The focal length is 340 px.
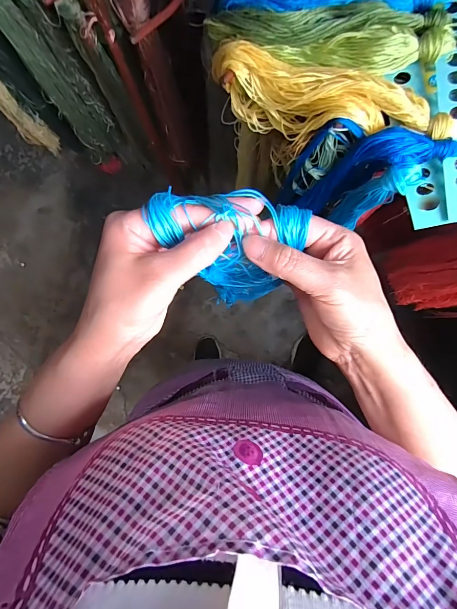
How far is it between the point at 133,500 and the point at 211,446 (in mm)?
51

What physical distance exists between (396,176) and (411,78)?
0.268 feet

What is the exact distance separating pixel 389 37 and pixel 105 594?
0.382 meters

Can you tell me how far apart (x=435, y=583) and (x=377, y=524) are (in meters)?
0.030

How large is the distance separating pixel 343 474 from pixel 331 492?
13 millimetres

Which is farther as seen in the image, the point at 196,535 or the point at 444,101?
the point at 444,101

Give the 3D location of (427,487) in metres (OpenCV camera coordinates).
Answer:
(0.116, 0.107, 0.200)

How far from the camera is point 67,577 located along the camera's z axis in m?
0.148

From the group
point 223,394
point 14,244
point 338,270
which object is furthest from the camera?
point 14,244

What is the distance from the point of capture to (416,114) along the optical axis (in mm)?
255

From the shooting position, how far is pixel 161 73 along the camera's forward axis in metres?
0.506

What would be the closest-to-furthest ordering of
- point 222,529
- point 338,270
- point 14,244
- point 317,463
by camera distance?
point 222,529, point 317,463, point 338,270, point 14,244

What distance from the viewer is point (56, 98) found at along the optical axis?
0.632m

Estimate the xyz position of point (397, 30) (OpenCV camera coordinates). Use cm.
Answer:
(12.8, -20.7, 25.3)

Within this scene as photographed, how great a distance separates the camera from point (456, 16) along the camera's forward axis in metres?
0.253

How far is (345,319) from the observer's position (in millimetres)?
227

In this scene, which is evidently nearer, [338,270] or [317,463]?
[317,463]

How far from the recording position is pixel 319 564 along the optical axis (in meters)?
0.157

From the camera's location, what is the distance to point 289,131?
0.313 m

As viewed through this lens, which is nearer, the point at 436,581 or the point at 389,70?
the point at 436,581

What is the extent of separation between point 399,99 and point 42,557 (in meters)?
0.361

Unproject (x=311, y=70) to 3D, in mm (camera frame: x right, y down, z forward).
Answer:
(68, -193, 276)

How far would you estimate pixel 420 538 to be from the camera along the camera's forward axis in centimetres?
17.1
